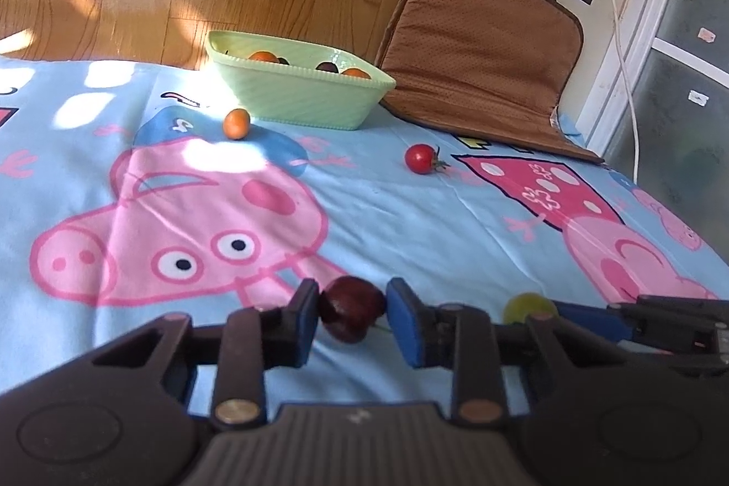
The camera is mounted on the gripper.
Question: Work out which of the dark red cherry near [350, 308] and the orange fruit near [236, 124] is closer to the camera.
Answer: Closer: the dark red cherry

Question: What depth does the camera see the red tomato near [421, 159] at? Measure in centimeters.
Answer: 32.7 cm, roughly.

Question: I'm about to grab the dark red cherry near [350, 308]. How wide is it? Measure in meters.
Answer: Best guess: 0.022 m.

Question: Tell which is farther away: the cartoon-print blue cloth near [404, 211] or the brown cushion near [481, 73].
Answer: The brown cushion is further away.

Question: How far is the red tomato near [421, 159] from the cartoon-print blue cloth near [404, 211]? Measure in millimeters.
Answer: They're about 68 mm apart.

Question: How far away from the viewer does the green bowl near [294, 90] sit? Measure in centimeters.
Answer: The camera is 33.3 cm from the green bowl near [294, 90].

